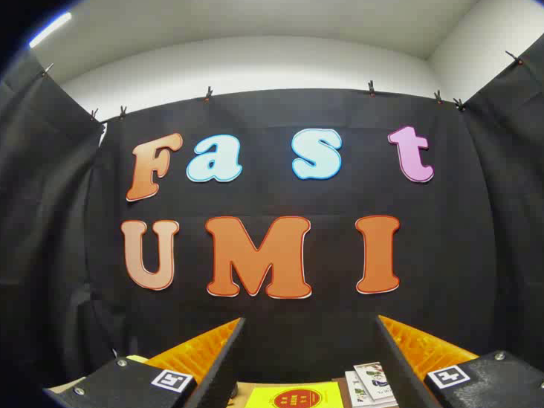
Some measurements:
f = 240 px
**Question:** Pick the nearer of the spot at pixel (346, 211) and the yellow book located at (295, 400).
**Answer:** the yellow book located at (295, 400)

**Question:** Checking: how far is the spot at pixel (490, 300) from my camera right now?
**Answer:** 61.0 cm

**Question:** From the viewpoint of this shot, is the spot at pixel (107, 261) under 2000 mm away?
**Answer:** yes

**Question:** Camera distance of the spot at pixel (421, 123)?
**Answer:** 92.0 cm

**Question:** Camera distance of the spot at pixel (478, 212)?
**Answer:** 73.9 cm

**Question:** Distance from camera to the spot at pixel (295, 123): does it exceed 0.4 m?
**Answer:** yes

